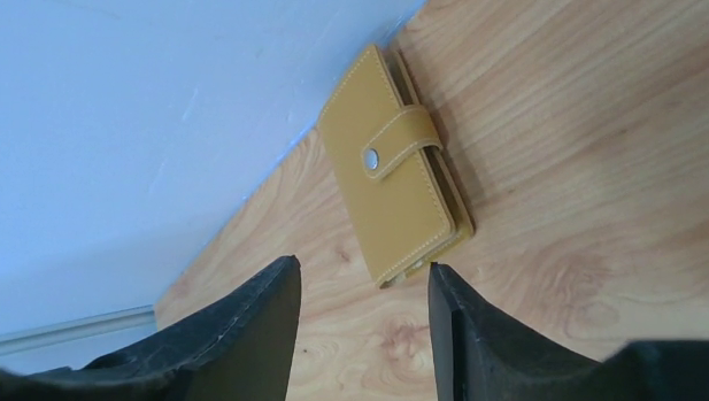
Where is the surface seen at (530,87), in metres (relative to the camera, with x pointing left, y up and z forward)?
(-0.068, 0.043, 0.186)

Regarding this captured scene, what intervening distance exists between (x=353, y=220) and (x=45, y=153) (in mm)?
174

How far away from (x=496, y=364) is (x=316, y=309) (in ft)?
0.982

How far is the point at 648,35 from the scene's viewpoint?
147 mm

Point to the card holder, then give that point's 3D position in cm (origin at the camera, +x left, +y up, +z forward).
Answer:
(394, 182), at (-1.9, 0.9, 23.2)

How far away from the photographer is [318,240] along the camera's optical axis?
0.341m

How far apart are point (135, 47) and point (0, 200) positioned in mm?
185

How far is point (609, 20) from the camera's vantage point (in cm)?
15.7

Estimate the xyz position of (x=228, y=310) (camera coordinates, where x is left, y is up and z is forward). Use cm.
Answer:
(2.6, -2.3, 10.4)

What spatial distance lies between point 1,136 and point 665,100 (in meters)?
0.292

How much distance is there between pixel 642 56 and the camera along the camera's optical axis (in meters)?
0.149

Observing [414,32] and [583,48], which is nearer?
[583,48]

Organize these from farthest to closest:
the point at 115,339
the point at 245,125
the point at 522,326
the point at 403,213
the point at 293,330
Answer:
1. the point at 115,339
2. the point at 245,125
3. the point at 403,213
4. the point at 293,330
5. the point at 522,326

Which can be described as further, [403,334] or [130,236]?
[130,236]

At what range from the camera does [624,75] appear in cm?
15.5

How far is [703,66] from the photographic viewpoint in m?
0.135

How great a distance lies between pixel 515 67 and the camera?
0.190m

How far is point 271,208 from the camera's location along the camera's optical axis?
0.404m
